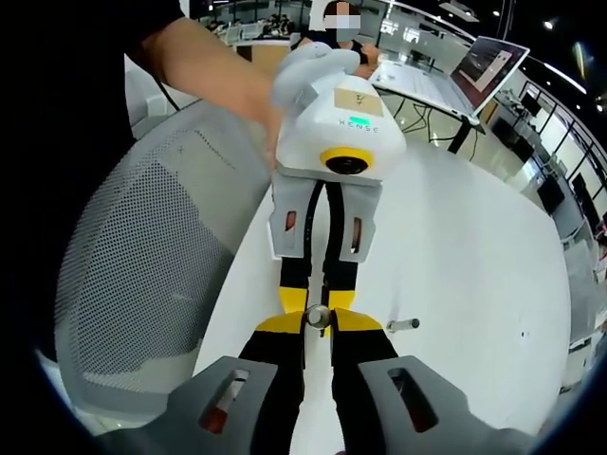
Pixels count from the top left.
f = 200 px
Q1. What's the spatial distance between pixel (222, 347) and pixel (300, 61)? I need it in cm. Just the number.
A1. 27.4

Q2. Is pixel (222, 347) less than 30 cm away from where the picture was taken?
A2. yes

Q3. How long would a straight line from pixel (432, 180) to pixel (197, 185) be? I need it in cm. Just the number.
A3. 43.5

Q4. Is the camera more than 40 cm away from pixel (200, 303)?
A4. no

